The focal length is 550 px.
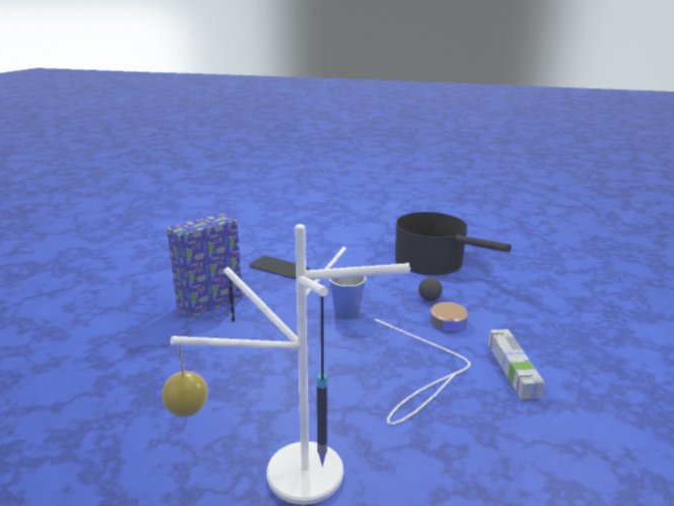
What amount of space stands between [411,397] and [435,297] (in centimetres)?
36.9

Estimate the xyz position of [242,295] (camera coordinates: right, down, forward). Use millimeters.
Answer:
(-237, 107, 1387)

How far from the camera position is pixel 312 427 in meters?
0.969

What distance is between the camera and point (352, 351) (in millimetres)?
1180

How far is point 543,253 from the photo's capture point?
165.7 centimetres

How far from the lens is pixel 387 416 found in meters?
0.996

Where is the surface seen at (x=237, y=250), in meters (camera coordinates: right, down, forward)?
(-0.240, -0.006, 1.333)

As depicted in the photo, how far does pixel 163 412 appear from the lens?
3.290ft

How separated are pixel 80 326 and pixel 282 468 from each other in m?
0.661

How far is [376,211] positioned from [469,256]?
1.511 ft

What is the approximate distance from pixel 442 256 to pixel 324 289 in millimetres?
977

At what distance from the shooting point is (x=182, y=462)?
0.893m

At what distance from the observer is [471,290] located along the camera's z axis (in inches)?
56.59

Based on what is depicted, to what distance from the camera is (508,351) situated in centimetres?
111.8

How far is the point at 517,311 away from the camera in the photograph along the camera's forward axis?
134.0 cm

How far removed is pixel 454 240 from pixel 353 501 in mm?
825

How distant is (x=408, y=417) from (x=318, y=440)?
0.375 m

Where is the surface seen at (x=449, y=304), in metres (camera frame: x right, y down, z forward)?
(0.266, 0.122, 1.298)
